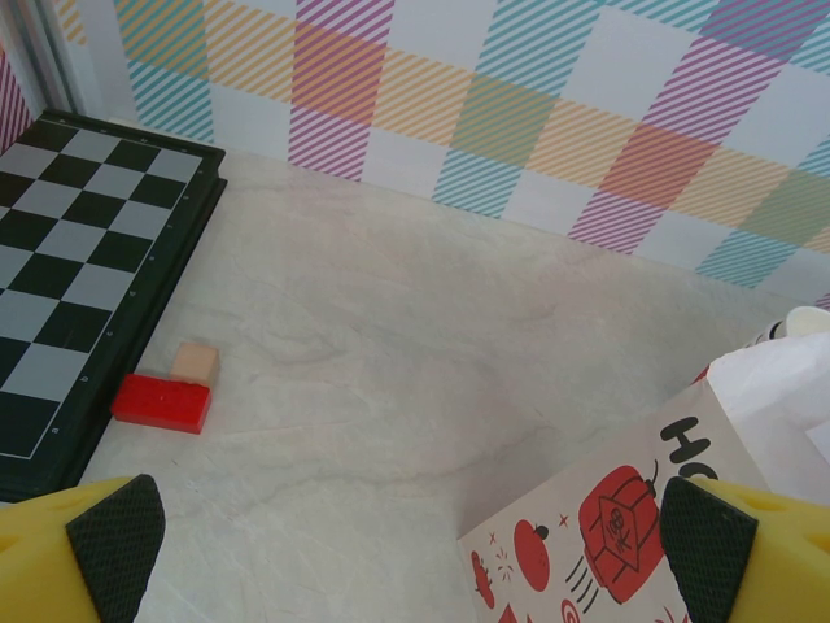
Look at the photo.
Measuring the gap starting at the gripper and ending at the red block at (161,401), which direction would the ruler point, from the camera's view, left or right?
Left.
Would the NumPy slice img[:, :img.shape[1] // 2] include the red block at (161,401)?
Yes.
